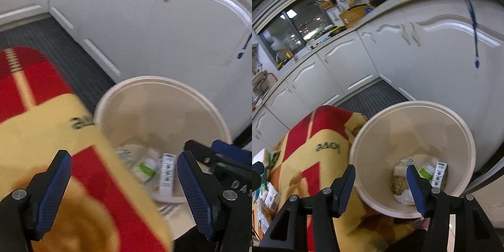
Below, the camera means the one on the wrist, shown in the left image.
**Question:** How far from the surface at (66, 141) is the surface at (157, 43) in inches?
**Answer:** Straight line: 20.5 inches.

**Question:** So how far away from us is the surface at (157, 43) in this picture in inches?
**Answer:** I'd say 24.7 inches.

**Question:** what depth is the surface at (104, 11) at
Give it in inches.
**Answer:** The surface at (104, 11) sits about 29.8 inches away.

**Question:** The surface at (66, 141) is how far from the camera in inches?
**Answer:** It's roughly 9.1 inches from the lens.

